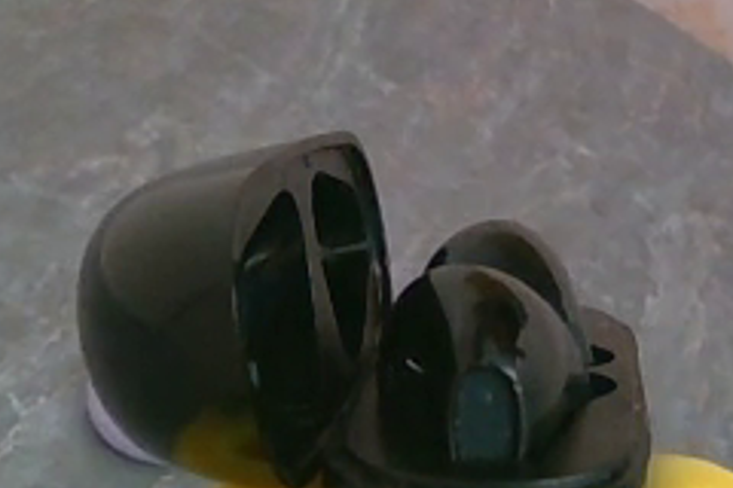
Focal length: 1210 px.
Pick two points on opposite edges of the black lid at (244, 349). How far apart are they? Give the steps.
Actual size ≈ 2.0 cm
Edges: (207, 164), (271, 481)
Apparent size = √((271 − 207)² + (481 − 164)²) = 323 px
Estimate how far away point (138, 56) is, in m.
0.560
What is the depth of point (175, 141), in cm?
51.8
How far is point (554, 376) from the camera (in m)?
0.073
